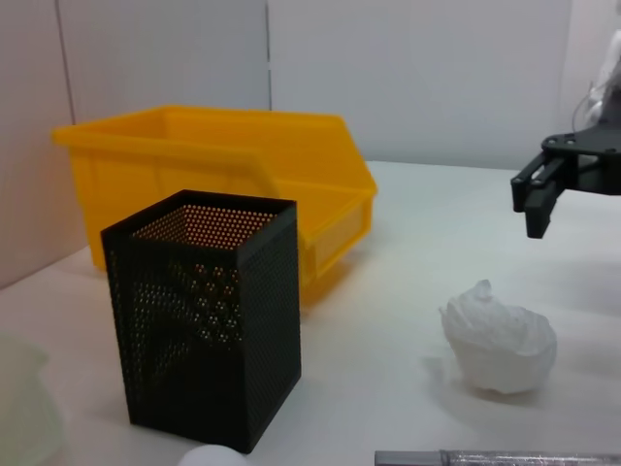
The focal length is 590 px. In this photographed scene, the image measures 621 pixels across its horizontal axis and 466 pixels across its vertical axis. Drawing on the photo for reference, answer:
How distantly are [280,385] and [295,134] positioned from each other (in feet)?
0.832

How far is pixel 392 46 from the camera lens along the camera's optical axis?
0.822 metres

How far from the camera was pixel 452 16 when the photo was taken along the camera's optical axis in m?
0.785

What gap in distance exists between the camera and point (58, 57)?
0.503 m

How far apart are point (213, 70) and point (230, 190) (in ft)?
1.234

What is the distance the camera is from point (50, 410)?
331 millimetres

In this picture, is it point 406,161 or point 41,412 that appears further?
point 406,161

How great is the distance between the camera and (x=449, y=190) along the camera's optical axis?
0.705m

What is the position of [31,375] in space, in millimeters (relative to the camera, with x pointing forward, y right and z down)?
(366, -167, 86)

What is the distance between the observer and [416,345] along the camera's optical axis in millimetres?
389

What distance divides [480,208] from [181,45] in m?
0.377

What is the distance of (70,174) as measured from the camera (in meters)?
0.532

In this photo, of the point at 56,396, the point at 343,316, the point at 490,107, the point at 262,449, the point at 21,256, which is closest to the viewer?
the point at 262,449

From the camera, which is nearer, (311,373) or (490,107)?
(311,373)

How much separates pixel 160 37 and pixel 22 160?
0.221 m

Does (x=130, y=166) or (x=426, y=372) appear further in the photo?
(x=130, y=166)

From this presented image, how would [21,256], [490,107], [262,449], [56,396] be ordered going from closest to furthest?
[262,449], [56,396], [21,256], [490,107]

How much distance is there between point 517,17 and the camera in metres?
0.761

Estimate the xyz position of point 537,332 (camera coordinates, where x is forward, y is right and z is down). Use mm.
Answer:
(320, 125, 52)

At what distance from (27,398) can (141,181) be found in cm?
17.3

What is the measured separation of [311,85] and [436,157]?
0.693 feet

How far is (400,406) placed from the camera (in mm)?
329

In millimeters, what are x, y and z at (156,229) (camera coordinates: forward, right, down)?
(320, -80, -3)
